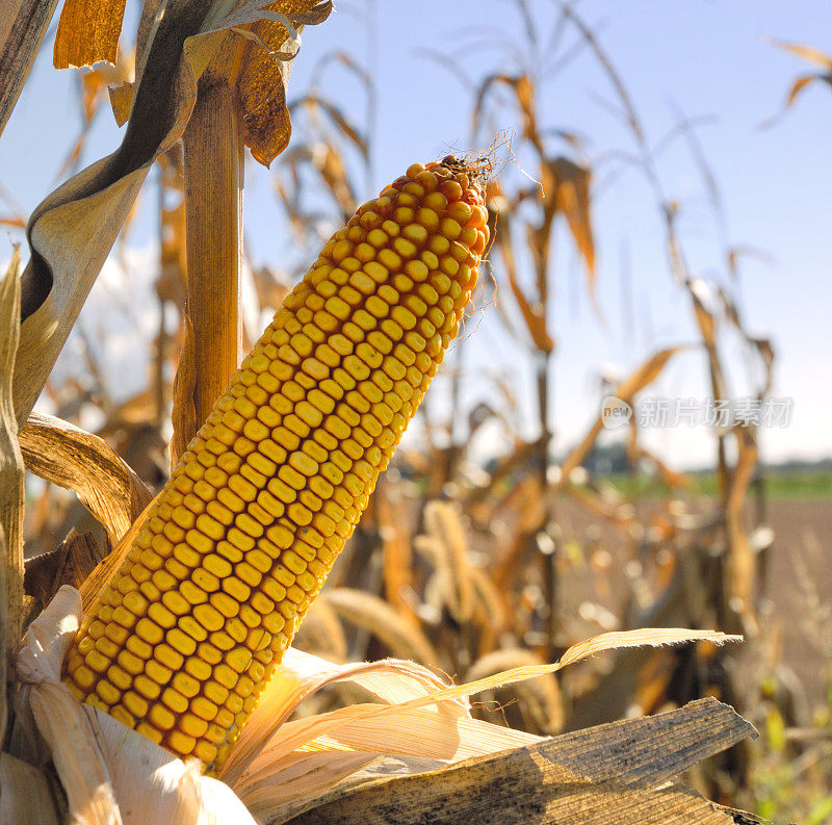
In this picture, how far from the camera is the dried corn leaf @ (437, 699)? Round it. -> 0.35 meters
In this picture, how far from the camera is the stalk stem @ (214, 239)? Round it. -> 0.38 meters
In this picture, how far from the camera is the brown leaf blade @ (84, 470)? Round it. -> 0.38 meters
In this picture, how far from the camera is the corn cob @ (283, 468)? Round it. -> 0.34 meters
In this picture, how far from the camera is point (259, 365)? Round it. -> 0.34 meters
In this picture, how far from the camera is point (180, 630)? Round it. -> 0.34 meters
